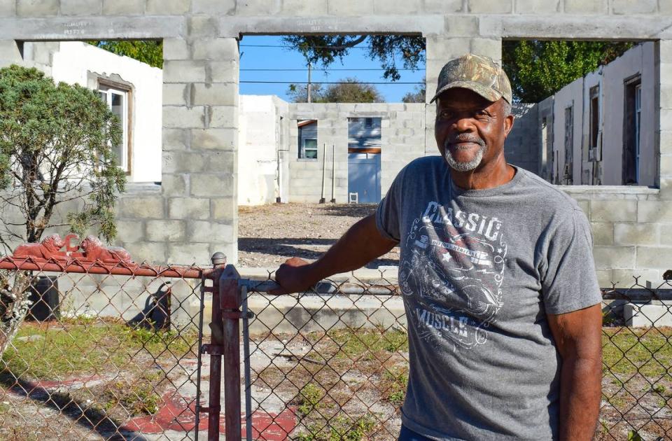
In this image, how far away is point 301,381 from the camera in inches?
219

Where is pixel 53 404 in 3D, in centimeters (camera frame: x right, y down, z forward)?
(-193, 125, 483)

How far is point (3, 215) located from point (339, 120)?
1964cm

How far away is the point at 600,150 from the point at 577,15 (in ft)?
26.1

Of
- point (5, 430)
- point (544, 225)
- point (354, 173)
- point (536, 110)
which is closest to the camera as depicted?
point (544, 225)

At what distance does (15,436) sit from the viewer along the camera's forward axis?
4.08 m

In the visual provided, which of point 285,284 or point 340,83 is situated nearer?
point 285,284

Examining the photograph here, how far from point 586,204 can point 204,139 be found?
427 centimetres

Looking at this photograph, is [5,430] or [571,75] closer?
[5,430]

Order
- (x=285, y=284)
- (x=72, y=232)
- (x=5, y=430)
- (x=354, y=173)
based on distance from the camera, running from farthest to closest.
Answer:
1. (x=354, y=173)
2. (x=72, y=232)
3. (x=5, y=430)
4. (x=285, y=284)

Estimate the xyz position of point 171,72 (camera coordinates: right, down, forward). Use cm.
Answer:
(-177, -160, 766)

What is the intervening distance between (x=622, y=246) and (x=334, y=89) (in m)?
48.8

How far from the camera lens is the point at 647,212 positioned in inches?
306

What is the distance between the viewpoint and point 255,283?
2.76 meters

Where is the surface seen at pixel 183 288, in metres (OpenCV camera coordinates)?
(-1.55, 0.68, 7.18)

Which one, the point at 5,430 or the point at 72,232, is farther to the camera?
the point at 72,232

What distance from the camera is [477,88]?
6.39 ft

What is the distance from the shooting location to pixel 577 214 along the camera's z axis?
189 centimetres

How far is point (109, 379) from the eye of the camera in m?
5.49

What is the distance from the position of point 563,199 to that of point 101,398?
157 inches

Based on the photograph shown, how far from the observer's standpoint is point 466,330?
1.96 m

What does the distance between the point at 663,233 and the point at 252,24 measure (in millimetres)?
5026

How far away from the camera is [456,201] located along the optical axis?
2.04 m
